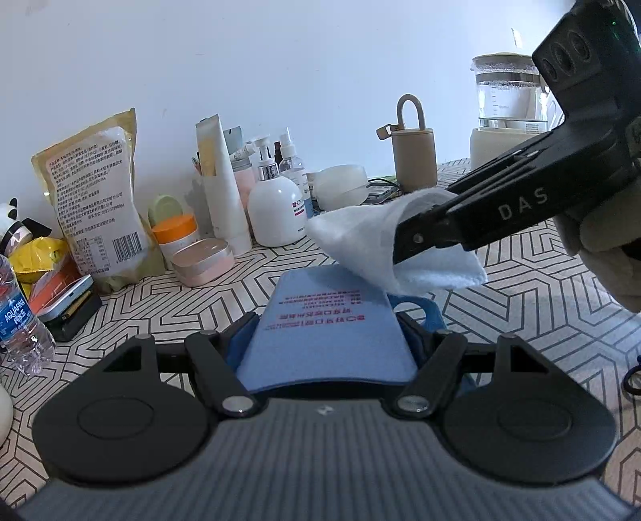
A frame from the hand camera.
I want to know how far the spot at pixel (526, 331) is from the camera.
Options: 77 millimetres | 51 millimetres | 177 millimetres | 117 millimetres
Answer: 177 millimetres
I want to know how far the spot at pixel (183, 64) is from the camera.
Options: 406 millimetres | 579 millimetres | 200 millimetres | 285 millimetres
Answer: 406 millimetres
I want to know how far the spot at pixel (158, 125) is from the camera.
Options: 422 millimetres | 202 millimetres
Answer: 422 millimetres
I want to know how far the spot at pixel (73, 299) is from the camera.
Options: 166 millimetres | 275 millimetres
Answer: 275 millimetres
